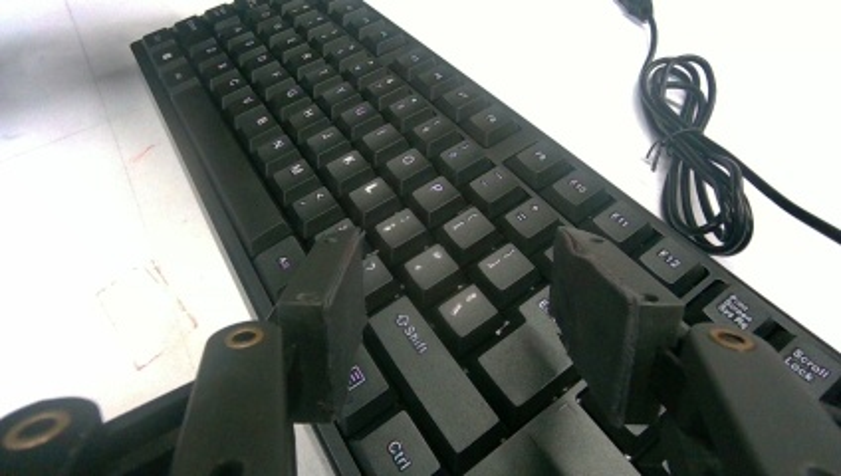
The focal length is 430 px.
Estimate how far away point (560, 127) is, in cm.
20.4
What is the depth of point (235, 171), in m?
0.17
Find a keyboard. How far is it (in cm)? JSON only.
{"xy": [338, 131], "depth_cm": 18.0}
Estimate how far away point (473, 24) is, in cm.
26.1
